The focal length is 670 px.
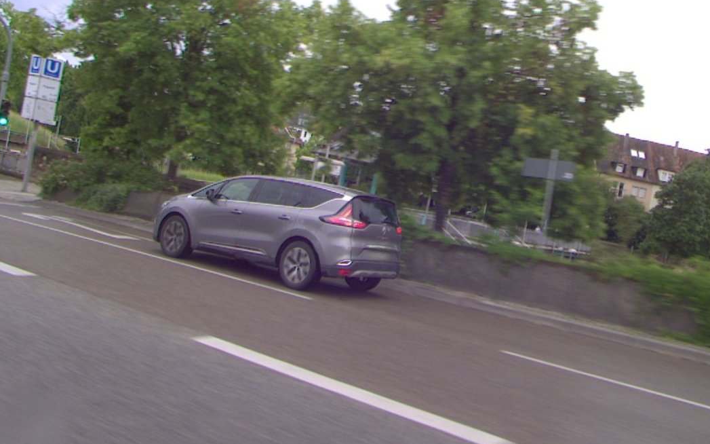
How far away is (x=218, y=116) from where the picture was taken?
1904 cm

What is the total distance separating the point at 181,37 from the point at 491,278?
13474 millimetres

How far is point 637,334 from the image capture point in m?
10.1

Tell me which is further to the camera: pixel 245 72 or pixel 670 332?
pixel 245 72

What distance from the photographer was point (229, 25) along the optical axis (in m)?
18.7

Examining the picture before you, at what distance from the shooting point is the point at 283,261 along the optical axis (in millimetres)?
10515

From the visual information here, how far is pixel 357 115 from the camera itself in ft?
49.7

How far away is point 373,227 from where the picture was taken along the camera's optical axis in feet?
32.3

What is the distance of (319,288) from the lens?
1007 centimetres

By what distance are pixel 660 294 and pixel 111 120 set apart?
1756cm

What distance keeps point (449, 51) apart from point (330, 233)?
5.04m

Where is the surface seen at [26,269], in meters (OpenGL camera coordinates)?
(-3.89, -0.53, -8.48)

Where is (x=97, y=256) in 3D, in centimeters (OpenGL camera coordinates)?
(-380, -49, -1051)

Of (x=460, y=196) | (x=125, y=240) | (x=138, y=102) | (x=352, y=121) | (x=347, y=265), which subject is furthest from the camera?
(x=138, y=102)

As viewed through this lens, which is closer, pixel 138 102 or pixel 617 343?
pixel 617 343

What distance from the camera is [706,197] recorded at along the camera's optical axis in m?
68.3

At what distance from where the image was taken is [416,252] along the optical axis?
10509 millimetres

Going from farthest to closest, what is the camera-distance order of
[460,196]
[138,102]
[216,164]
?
[138,102] → [216,164] → [460,196]

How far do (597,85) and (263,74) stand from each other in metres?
9.37

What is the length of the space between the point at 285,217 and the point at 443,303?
10.5ft

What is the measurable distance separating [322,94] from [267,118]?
597cm

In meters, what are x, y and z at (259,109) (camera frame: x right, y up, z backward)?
(-2.68, 3.07, -19.32)
